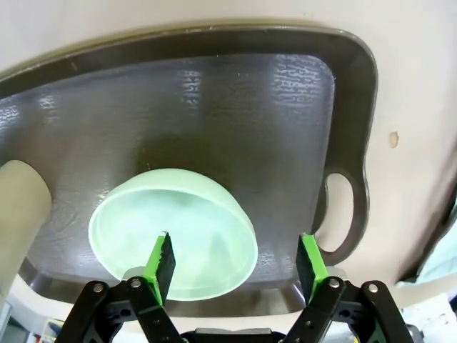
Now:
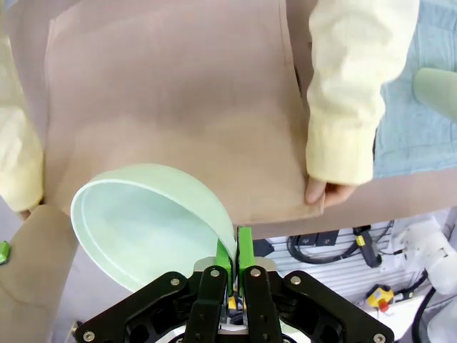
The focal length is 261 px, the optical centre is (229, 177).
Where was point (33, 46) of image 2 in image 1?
out of view
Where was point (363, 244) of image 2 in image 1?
hidden
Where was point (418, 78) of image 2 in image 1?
out of view
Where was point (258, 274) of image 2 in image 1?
on the gripper
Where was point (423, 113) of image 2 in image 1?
out of view
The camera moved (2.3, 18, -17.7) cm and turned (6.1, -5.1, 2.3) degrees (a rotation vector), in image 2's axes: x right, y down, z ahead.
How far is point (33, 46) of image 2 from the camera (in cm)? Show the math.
Same point in image 1: out of view, so can't triangulate
Depth by eye ≈ 34.6 cm
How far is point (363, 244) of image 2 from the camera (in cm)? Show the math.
Same point in image 1: hidden, so can't triangulate
Depth by eye ≈ 65.6 cm
